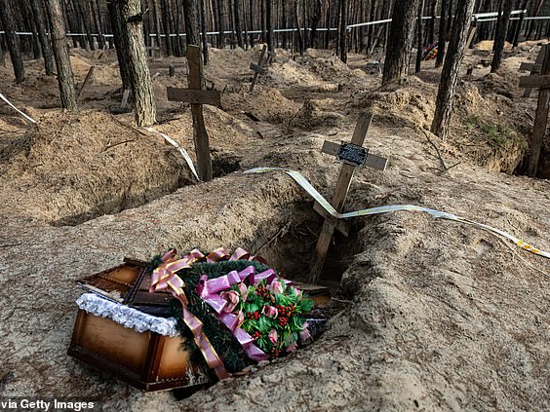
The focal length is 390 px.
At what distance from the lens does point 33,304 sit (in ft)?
9.02

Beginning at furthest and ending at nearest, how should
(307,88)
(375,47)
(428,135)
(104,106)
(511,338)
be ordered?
(375,47)
(307,88)
(104,106)
(428,135)
(511,338)

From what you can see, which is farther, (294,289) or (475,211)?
(475,211)

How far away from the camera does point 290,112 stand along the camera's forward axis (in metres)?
10.1

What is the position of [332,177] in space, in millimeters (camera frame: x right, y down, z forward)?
(735, -365, 4989)

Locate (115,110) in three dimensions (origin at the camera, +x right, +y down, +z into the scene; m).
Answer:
(-4.05, -2.43, 9.71)

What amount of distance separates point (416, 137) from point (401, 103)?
4.25 feet

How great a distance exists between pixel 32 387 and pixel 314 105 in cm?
705

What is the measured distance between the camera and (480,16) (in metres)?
19.5

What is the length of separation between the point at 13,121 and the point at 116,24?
3.44m

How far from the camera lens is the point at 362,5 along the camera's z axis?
24367 millimetres

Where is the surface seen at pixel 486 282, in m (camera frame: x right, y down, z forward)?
(1.63, 0.60, 3.01)

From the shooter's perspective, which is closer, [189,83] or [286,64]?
[189,83]

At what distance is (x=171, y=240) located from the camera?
3.77 m

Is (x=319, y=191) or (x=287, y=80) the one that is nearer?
(x=319, y=191)

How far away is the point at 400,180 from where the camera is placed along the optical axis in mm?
5026

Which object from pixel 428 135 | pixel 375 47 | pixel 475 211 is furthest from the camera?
pixel 375 47

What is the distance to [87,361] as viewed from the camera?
2.17 metres

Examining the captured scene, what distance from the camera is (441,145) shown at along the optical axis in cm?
645

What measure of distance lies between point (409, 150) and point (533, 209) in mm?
2005

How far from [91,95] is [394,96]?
9.42 m

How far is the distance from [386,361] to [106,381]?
1.60m

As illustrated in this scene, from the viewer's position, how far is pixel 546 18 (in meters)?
22.5
